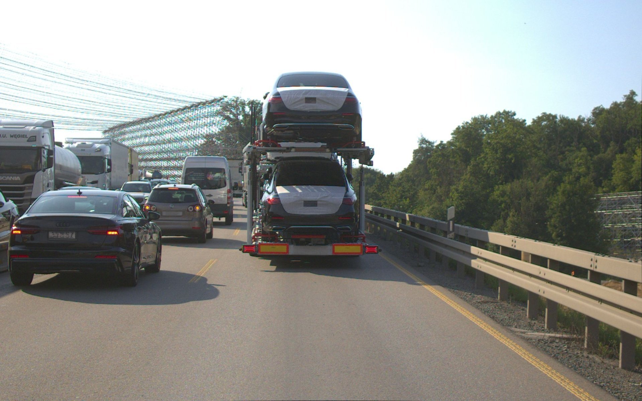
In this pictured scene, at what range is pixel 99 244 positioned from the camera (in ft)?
52.1

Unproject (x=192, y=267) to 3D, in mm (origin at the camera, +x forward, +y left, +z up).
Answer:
(21143, 2331, -1309)

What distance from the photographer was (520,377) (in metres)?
9.32

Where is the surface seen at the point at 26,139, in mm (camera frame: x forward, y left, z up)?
(42324, 10793, 2086)

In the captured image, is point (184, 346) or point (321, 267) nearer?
point (184, 346)

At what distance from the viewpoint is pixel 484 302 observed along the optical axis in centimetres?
1582

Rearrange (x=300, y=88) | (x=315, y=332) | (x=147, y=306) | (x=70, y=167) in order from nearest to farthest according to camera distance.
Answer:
(x=315, y=332) → (x=147, y=306) → (x=300, y=88) → (x=70, y=167)

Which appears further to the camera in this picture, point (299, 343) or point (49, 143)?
point (49, 143)

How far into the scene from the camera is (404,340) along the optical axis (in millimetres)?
11513

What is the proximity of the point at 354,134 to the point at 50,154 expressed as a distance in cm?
2415

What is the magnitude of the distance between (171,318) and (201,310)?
0.94m

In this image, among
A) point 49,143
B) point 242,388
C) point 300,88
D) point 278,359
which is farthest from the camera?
point 49,143

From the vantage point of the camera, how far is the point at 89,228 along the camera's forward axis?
15949 millimetres

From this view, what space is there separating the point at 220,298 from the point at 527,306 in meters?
4.24

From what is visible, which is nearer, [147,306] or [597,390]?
[597,390]

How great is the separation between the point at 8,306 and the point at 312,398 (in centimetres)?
724

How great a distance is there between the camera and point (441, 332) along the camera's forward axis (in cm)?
1222

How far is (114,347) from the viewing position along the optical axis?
10752 millimetres

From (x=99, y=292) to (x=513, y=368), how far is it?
7903 mm

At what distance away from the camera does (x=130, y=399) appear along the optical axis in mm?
8207

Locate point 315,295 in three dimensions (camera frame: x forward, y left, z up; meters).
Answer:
(16.23, 0.04, -1.40)

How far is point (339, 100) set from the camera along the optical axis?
20.7 metres

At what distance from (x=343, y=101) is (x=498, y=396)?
41.7ft
